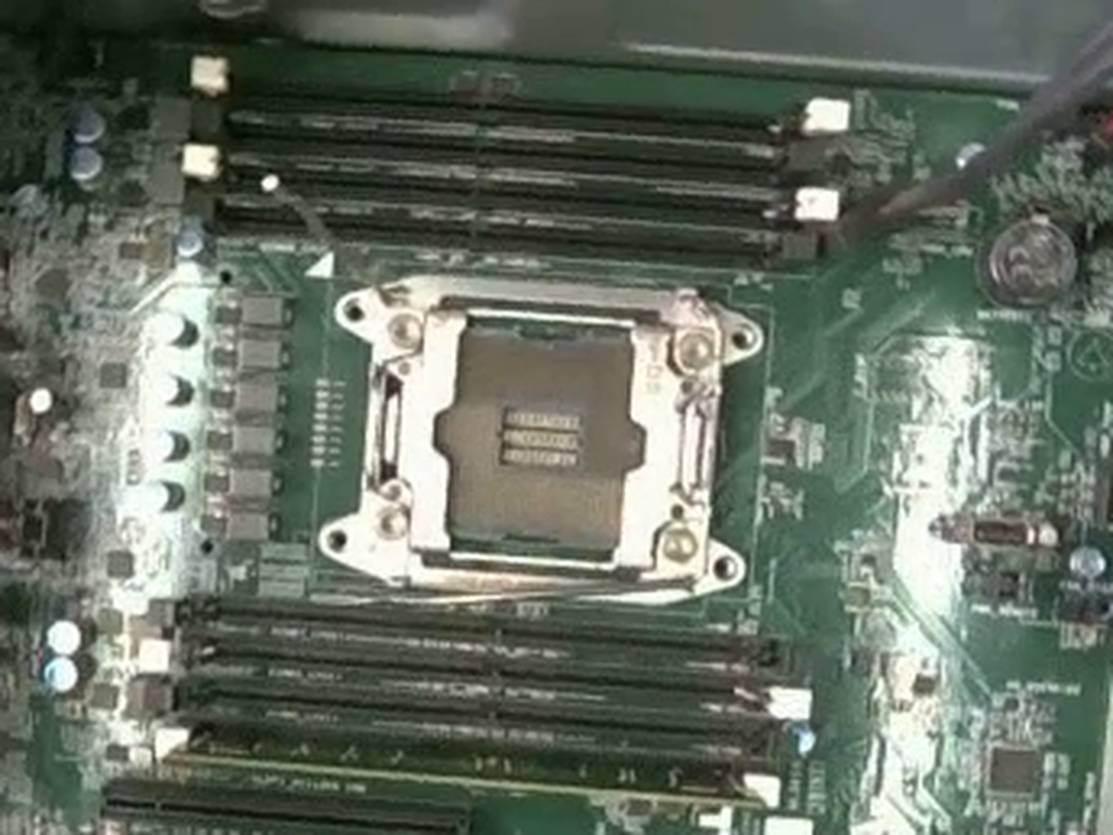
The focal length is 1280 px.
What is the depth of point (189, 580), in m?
0.32
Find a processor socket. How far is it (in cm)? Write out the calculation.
Pixel: (538, 435)
Endpoints: (368, 427), (716, 452)
Apparent span = √((716 − 368)² + (452 − 427)²) = 349 px
Physical span ≈ 8.4 cm
Depth = focal length × physical span / apparent span = 1280 × 8.4 / 349 = 30.8 cm
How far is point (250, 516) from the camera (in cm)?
30.9
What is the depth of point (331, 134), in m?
0.31
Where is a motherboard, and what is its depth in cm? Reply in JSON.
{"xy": [467, 493], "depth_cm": 31.1}
